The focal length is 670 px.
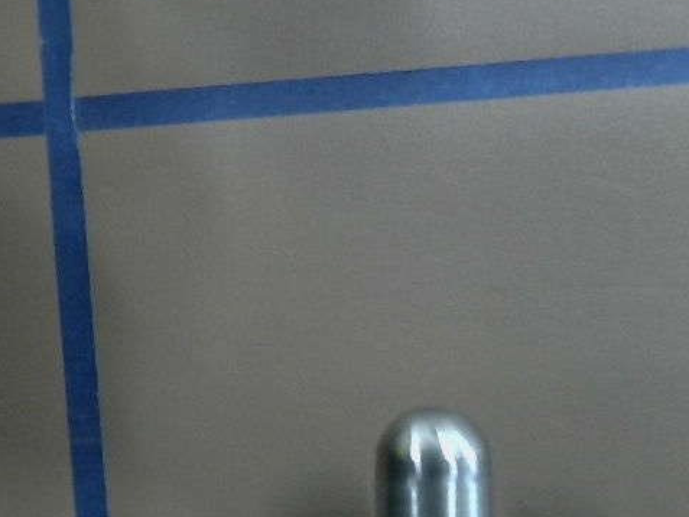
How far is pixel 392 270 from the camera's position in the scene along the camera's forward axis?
0.615 feet

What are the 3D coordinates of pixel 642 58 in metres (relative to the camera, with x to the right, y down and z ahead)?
(0.081, -0.054, 0.179)

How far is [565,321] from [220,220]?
0.10 m

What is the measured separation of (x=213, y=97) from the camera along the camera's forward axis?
0.638 feet

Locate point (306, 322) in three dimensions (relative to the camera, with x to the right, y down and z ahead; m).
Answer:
(-0.011, 0.018, 0.190)

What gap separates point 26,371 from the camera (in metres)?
0.20

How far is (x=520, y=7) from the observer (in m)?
0.18

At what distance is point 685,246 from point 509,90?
0.211ft

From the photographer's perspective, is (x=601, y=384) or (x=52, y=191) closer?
(x=601, y=384)

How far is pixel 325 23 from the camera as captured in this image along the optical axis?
0.624 feet

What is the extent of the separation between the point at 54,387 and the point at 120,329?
0.03m

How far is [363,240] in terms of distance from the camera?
0.19 meters

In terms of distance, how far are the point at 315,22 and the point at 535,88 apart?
0.06 metres

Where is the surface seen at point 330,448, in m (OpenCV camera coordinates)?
(-0.004, 0.054, 0.188)

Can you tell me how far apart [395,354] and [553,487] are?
0.06 metres

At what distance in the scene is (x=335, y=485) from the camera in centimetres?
18.8

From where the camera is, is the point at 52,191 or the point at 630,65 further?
the point at 52,191

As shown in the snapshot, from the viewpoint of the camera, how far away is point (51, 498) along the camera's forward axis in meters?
0.20

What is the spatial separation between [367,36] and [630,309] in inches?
4.12

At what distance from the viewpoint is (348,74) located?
189 millimetres
